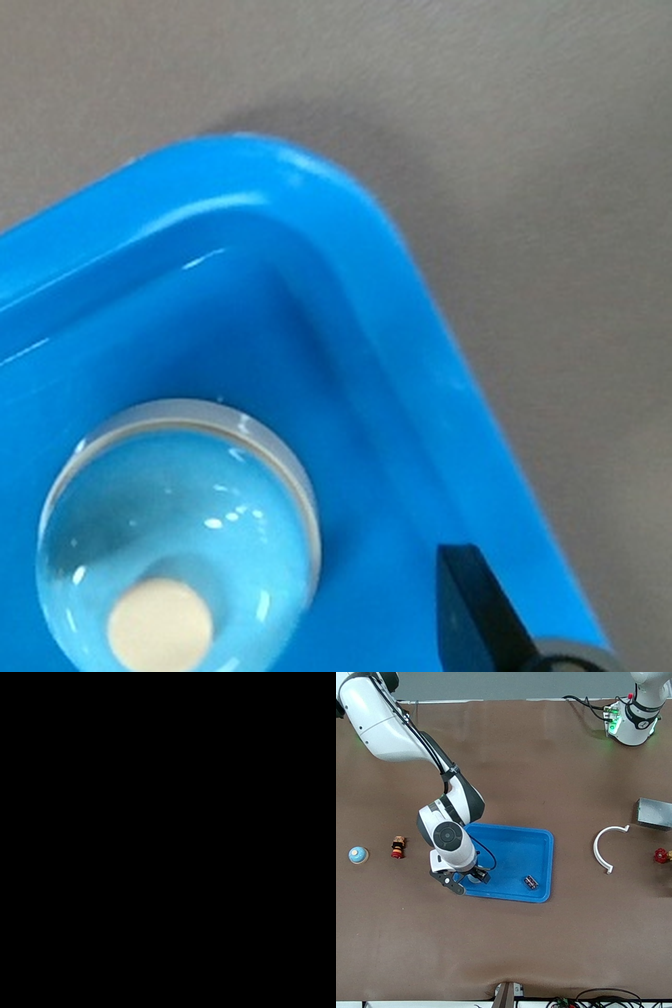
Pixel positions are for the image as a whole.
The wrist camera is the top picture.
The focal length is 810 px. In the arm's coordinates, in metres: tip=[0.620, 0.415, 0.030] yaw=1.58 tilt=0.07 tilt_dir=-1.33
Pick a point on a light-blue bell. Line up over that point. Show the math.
Light-blue bell: at (178, 553)
Going straight down, the gripper lands at: (198, 562)
Gap right in the picture ≈ -0.003 m
Gap up in the picture ≈ 0.005 m
Picture right, in the arm's axes = (cos(yaw), sin(yaw)) = (cos(1.58), sin(1.58)) = (-0.009, 1.000)
Picture up, in the arm's axes = (-sin(yaw), cos(yaw)) = (-1.000, -0.009)
Move = gap right * picture right + gap up * picture up = -0.003 * (-0.009, 1.000) + 0.005 * (-1.000, -0.009) = (-0.005, -0.003) m
New position = tip + move = (0.620, 0.415) + (-0.005, -0.003) = (0.615, 0.412) m
Length of the move = sqrt((-0.005)^2 + (-0.003)^2) = 0.006 m
Lined up to begin with (within 0.02 m)? 0.006 < 0.02, so yes
